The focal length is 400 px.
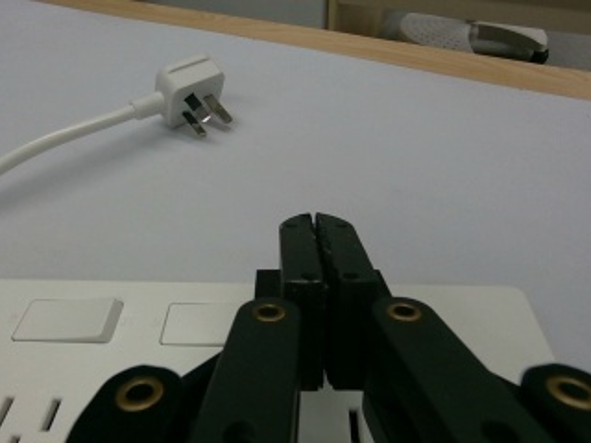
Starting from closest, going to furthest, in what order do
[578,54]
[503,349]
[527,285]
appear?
[503,349]
[527,285]
[578,54]

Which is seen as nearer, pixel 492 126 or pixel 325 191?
pixel 325 191

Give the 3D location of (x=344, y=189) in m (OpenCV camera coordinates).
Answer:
(0.023, -0.015, 0.193)

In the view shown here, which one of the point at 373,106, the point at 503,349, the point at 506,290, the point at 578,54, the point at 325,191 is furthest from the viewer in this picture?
the point at 578,54

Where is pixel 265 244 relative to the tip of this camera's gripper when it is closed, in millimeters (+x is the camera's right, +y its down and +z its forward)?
(-17, 3, 55)

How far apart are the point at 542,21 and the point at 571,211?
1187 millimetres

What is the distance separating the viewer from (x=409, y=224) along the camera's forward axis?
0.176m

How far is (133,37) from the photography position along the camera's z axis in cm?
33.6

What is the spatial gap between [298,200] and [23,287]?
113 mm

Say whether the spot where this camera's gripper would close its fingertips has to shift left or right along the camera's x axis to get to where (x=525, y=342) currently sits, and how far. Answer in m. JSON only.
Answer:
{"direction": "right", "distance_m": 0.054}

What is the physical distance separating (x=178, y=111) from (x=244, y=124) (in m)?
0.038

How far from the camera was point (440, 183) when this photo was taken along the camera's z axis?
19.5 centimetres

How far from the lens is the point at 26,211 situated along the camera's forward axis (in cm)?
18.2

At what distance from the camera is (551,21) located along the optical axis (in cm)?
109.0

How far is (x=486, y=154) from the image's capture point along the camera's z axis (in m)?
0.212

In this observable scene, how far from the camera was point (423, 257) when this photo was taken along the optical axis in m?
0.163

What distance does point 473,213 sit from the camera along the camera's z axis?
0.181 meters

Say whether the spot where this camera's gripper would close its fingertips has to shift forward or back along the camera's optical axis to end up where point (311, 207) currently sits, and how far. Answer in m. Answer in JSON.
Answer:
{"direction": "forward", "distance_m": 0.071}

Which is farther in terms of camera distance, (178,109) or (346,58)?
(346,58)

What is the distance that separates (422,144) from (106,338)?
0.586ft

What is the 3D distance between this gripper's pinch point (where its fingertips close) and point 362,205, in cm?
7.7

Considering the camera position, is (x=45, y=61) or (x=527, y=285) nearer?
(x=527, y=285)

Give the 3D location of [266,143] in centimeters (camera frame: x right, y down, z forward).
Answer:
(-1.6, -4.3, 22.1)

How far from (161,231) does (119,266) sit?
0.077ft

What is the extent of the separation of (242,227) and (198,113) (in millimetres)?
80

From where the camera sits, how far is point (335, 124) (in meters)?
0.233

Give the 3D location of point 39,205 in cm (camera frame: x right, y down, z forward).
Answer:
(-12.2, -0.7, 18.5)
